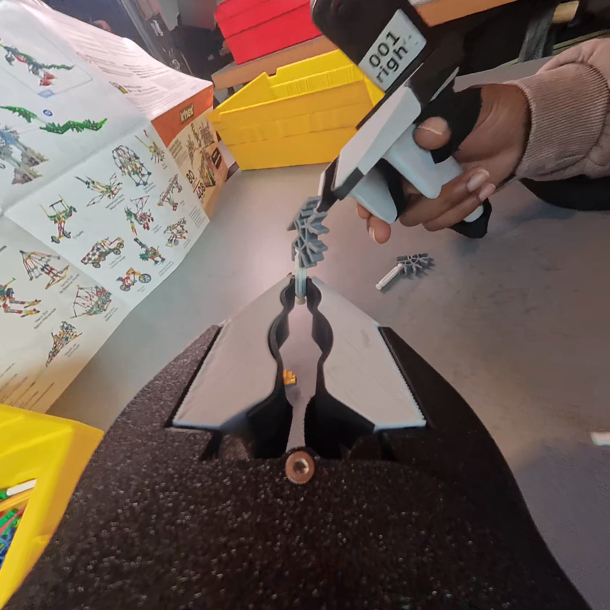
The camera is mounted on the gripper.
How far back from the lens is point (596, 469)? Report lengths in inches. Looks like 5.2in.
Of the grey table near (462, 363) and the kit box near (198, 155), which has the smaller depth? the grey table
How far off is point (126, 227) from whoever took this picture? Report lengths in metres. Point (126, 227) sits about 0.309m away.
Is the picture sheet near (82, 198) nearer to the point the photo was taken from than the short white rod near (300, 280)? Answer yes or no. No.
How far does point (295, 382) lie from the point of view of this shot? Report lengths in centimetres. That's 20.8cm.
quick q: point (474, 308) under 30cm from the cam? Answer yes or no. Yes.
